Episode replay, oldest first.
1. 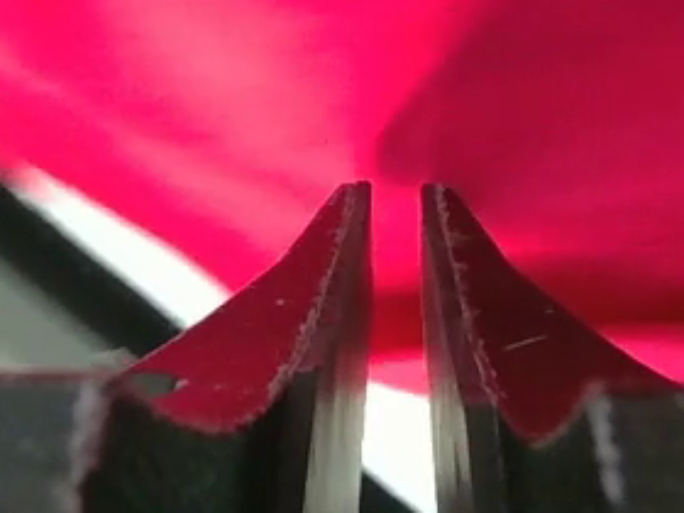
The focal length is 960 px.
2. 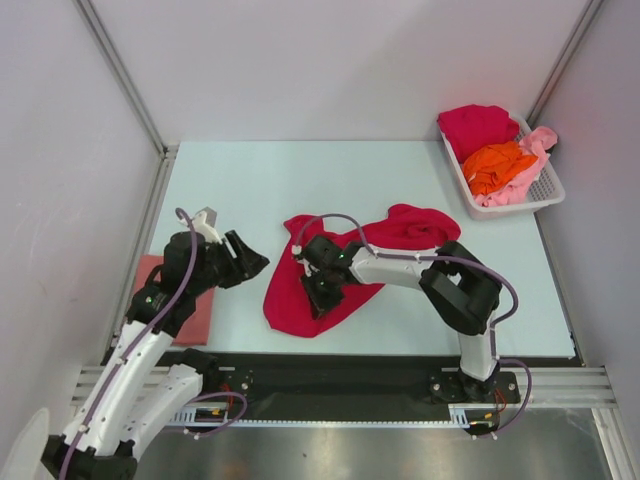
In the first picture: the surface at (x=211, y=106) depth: 6.8 inches.
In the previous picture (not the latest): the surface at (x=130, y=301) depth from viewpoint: 9.6 inches.
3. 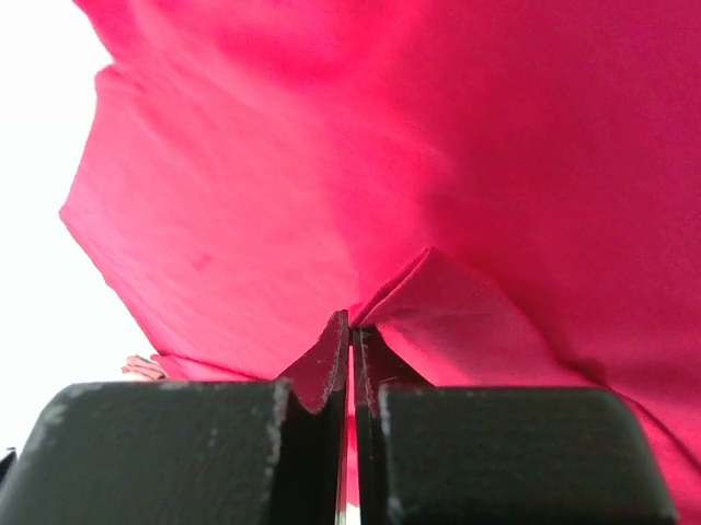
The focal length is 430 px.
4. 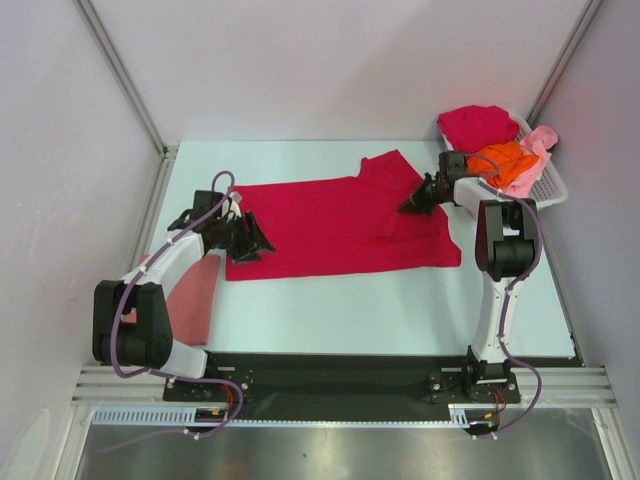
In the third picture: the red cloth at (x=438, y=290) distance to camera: 5.6 inches.
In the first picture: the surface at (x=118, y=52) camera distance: 6.9 inches.
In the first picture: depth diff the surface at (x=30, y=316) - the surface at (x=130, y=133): 3.0 inches.
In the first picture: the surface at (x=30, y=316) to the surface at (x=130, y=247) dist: 2.2 inches.
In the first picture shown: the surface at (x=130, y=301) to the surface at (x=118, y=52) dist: 3.3 inches.
